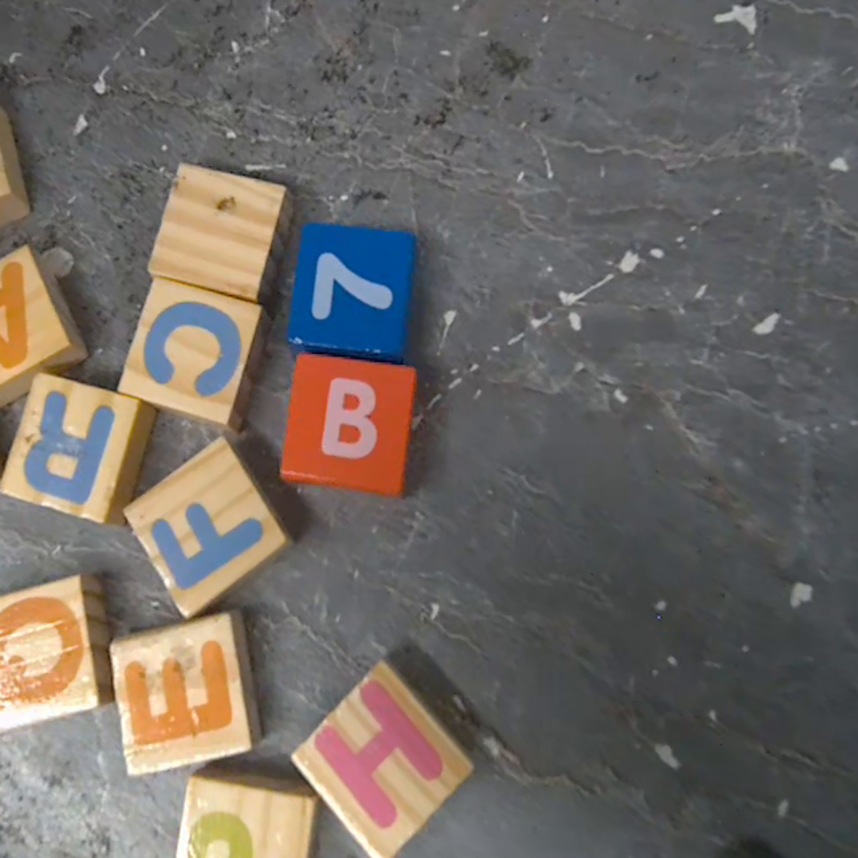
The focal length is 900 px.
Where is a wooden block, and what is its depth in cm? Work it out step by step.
Location: (205, 522)
Edges: (155, 562), (261, 491)
Apparent span = sqrt((261 - 155)^2 + (562 - 491)^2) = 128 px
Actual span ≈ 3.0 cm
Depth = focal length * actual span / apparent span = 900 * 3.0 / 128 = 21.1 cm
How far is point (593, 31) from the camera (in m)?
0.248
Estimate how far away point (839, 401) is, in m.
0.222
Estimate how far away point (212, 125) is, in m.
0.253
